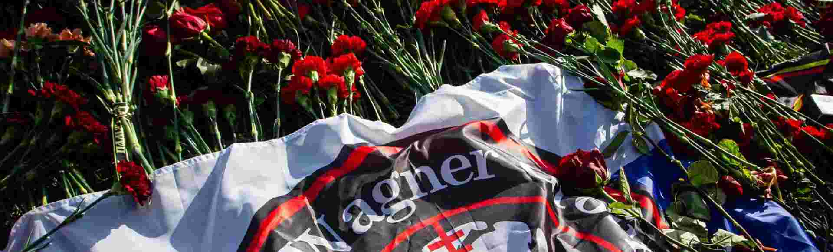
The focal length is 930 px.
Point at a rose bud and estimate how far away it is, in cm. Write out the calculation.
Location: (582, 169)
Opposite edges: (555, 171), (606, 168)
Size in pixels = sqrt((606 - 555)**2 + (171 - 168)**2) = 51 px
True size ~ 6.0 cm
Depth = focal length * true size / size in pixels = 930 * 6.0 / 51 = 109.4 cm
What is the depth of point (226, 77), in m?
1.28
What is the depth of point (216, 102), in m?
1.25
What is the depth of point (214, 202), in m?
1.08
